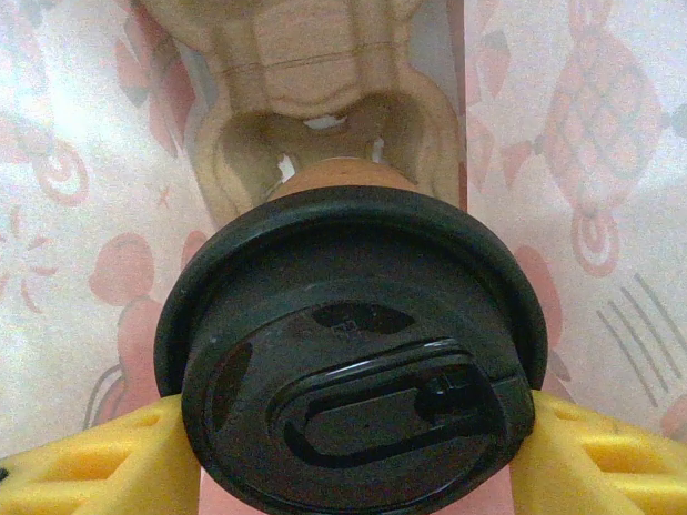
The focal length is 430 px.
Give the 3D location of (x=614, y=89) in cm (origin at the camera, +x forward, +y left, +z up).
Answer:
(8.6, -5.5, 3.4)

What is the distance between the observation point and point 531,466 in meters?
0.081

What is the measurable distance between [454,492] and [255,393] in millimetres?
47

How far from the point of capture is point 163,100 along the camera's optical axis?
15.5cm

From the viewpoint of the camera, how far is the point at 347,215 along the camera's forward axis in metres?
0.078

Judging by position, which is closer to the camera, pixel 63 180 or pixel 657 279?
pixel 657 279

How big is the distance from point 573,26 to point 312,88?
9.5 centimetres

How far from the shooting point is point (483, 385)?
76 mm

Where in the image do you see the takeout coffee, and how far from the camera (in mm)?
(353, 356), 75 mm

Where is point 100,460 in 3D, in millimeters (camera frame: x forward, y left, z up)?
(72, 40, -34)

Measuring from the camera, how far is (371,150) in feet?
0.685

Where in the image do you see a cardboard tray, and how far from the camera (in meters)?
[314,68], 0.161 meters

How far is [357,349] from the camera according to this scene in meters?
0.074

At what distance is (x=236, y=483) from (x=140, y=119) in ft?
0.366

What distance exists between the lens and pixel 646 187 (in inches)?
3.20

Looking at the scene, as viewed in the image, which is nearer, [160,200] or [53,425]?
[53,425]

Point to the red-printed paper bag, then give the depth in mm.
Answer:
(581, 157), 100 mm

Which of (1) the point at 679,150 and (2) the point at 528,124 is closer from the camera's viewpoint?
(1) the point at 679,150

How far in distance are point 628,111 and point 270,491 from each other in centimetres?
10.4

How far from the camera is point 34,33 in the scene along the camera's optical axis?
0.329ft
